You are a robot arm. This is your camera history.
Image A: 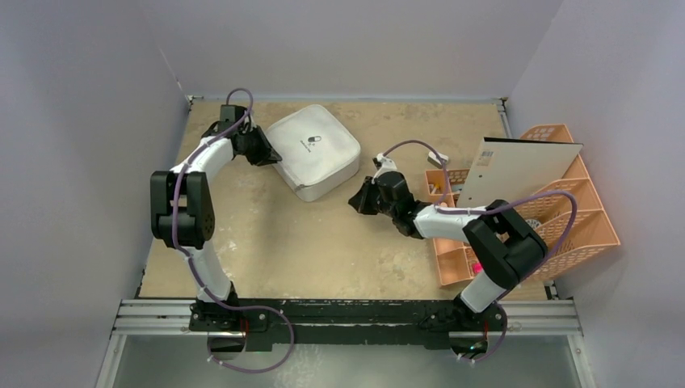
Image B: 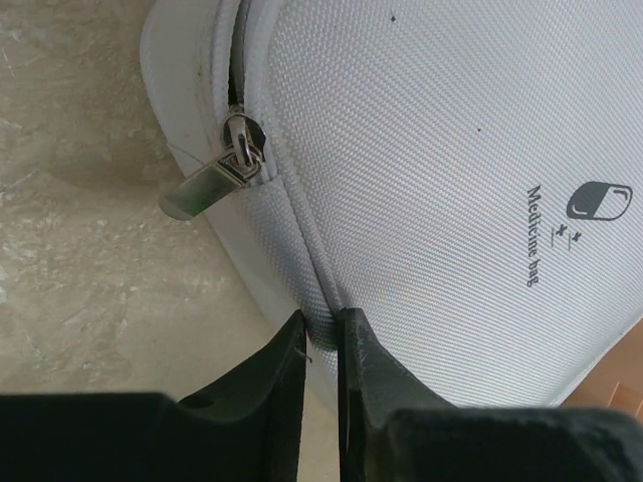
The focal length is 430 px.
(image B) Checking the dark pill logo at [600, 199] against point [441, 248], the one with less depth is point [441, 248].
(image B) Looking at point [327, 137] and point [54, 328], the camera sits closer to point [327, 137].
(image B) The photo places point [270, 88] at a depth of 4 inches.
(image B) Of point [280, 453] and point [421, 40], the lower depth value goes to point [280, 453].
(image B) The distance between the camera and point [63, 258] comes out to 7 inches.
